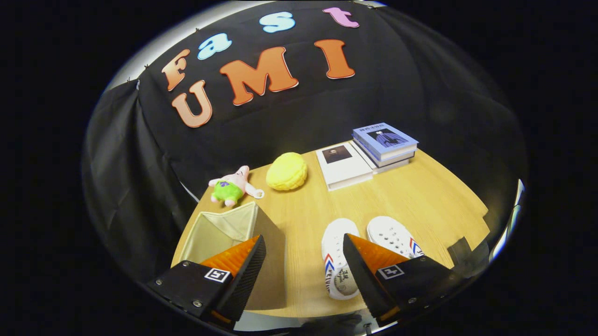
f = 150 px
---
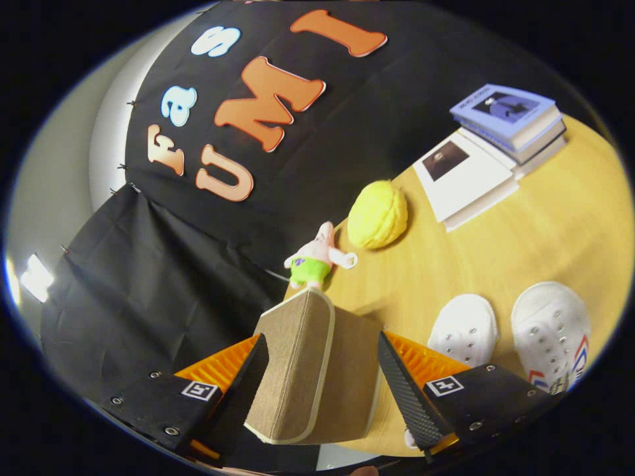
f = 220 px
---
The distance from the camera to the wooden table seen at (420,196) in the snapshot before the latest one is 33.7 cm.
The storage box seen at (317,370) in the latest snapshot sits 21.0 cm from the camera.
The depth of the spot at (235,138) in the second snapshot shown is 70.6 cm.
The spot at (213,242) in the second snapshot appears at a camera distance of 111.4 cm.
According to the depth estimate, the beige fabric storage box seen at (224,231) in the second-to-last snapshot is 34.3 cm from the camera.
